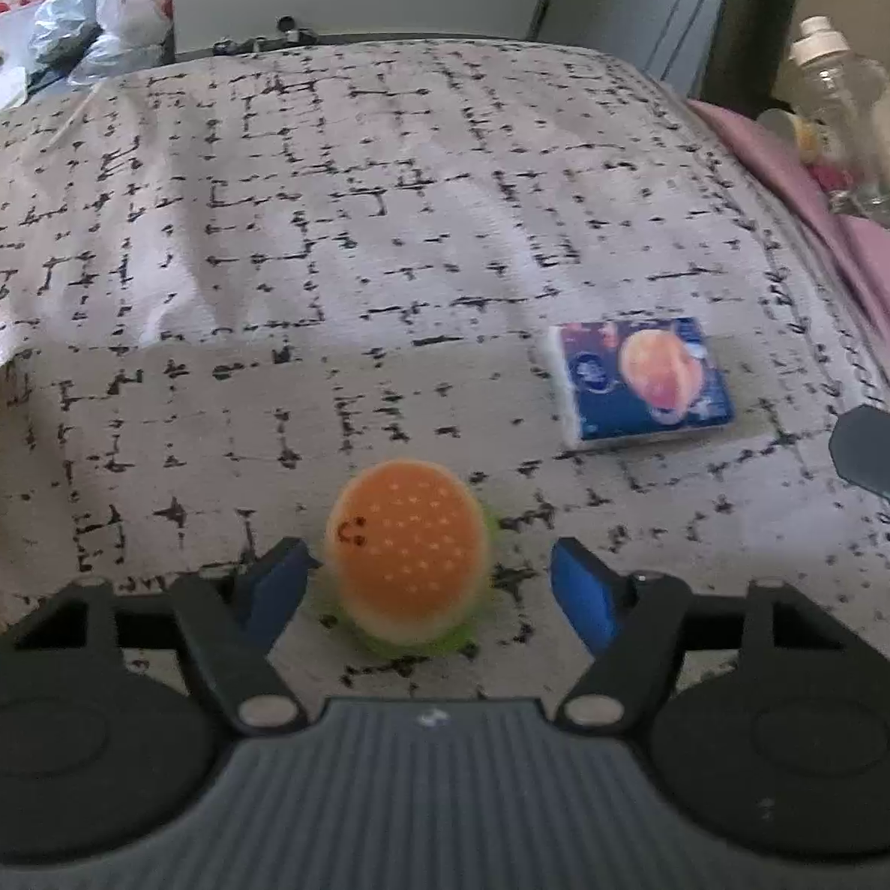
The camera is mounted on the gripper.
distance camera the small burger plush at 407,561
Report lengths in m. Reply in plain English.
The range from the camera to the small burger plush at 407,561 is 0.155 m.
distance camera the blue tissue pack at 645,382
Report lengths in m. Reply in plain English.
The range from the camera to the blue tissue pack at 645,382 is 0.209 m.
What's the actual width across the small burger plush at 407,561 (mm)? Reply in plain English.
The span of the small burger plush at 407,561 from edge to edge is 50 mm.
